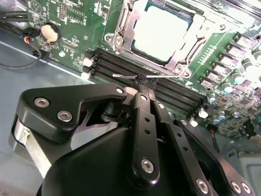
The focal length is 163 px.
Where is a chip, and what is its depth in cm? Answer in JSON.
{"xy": [161, 31], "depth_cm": 14.8}
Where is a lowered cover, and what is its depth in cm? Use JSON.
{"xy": [124, 21], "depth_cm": 15.3}
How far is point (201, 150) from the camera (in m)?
0.099
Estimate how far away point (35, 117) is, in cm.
6.5
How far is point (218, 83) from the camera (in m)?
0.177
